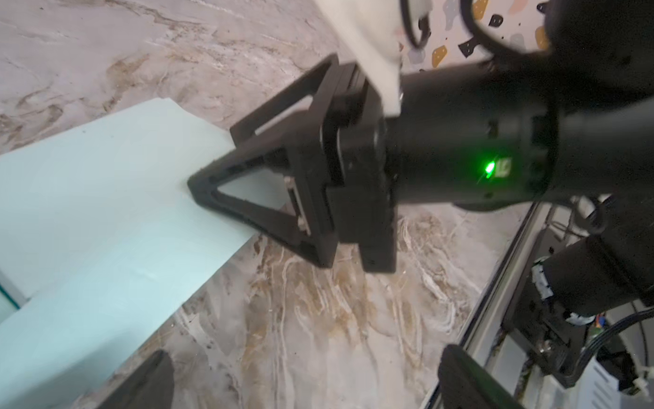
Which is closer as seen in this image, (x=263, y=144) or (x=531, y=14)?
(x=263, y=144)

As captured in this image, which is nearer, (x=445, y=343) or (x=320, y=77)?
(x=320, y=77)

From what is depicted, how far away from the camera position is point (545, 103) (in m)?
0.12

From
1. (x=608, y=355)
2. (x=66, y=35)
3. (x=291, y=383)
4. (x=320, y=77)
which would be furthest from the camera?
(x=608, y=355)

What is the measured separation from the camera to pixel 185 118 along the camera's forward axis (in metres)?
0.23

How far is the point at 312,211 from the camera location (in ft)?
0.42

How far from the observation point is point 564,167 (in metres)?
0.12

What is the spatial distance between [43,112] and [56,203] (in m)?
0.14

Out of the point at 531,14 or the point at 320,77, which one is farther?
the point at 531,14

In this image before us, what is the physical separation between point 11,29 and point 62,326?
0.32m

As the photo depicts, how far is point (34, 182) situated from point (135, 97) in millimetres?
153

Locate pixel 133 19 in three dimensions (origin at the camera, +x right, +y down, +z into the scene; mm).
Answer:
(-229, -204, 348)

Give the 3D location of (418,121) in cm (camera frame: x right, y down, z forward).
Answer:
(3.6, -3.1, 12.7)

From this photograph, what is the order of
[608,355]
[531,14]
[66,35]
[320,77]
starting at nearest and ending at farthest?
[320,77]
[66,35]
[608,355]
[531,14]

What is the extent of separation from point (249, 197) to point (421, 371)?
0.19 m

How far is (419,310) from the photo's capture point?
0.29 m

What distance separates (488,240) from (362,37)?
0.35 m

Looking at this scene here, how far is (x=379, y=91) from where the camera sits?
0.12 metres

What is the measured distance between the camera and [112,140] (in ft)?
0.64

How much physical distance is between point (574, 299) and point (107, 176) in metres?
0.42

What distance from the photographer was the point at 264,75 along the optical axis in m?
0.39

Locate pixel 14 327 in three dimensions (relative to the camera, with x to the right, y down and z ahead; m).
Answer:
(-0.113, 0.041, 0.109)

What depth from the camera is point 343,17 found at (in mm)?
103
